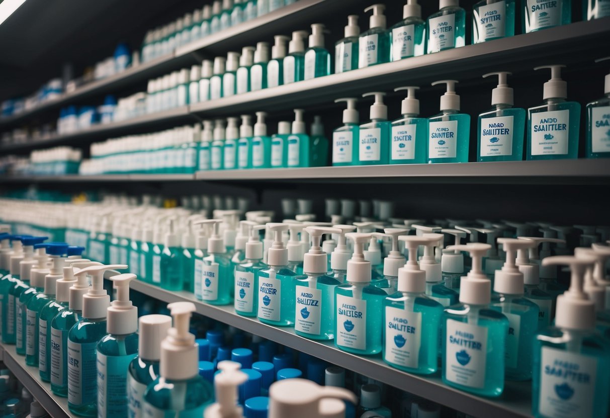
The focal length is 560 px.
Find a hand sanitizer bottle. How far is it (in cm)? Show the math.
Position in the image: (474, 332)
Endpoints: (472, 242), (476, 394)
Size in the image = √((476 - 472)² + (394 - 242)²) = 152 px
Real size ≈ 16.1 cm
Distance = focal length · real size / size in the image = 560 · 16.1 / 152 = 59.3 cm
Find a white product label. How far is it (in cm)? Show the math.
Position in the image: (465, 353)
Endpoints: (463, 322), (469, 386)
Size in the image = √((469 - 463)² + (386 - 322)²) = 64 px
Real size ≈ 6.9 cm
Distance = focal length · real size / size in the image = 560 · 6.9 / 64 = 60.4 cm
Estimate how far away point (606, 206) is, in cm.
80.8
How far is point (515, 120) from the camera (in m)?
0.679
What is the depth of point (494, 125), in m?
0.683
